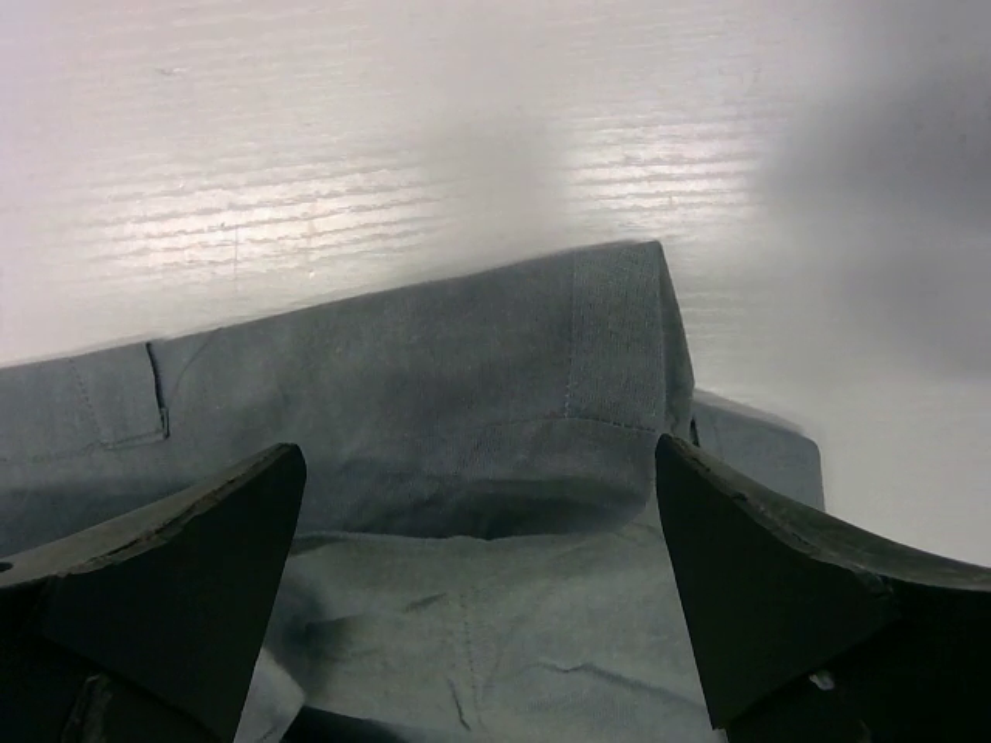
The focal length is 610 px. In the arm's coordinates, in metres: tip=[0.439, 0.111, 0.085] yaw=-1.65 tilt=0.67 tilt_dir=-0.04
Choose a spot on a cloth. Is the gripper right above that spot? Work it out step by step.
Cloth: pixel (476, 418)
Spot straight below the gripper: (487, 408)
Error right in the picture ≈ -0.004 m
Error up in the picture ≈ -0.003 m
Picture right, in the arm's axes = (cos(yaw), sin(yaw)) = (cos(-1.65), sin(-1.65)) = (-0.079, -0.997)
Picture up, in the arm's axes = (-sin(yaw), cos(yaw)) = (0.997, -0.079)
Move = error right · picture right + error up · picture up = -0.004 · (-0.079, -0.997) + (-0.003) · (0.997, -0.079) = (-0.003, 0.004) m
New position = tip + move = (0.439, 0.111) + (-0.003, 0.004) = (0.436, 0.115) m
Distance to move = √((-0.003)² + 0.004²) = 0.005 m
Lined up (within 0.02 m)? 0.005 < 0.02, so yes
